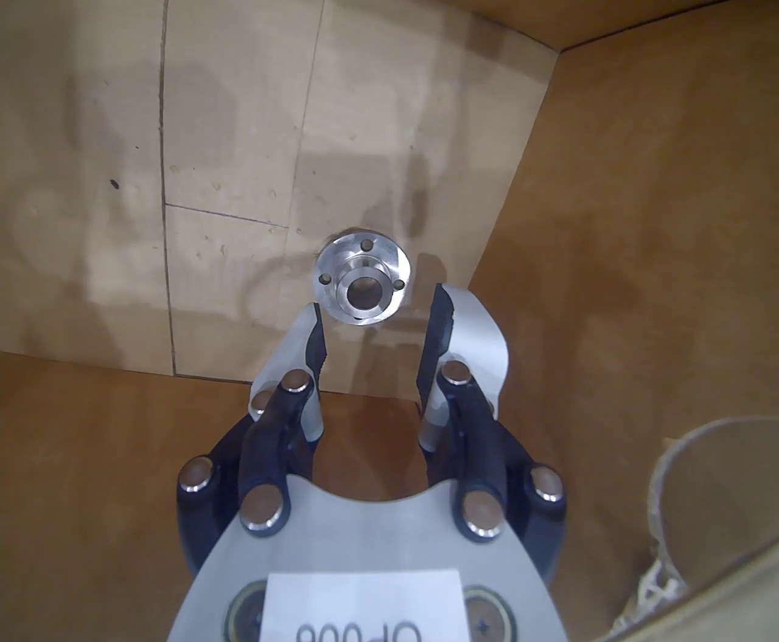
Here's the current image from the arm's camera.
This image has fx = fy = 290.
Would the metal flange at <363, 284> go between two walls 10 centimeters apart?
yes
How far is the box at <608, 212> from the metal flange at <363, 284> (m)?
0.117 meters
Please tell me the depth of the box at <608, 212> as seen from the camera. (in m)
0.099 meters
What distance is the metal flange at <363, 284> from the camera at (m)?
0.168 meters
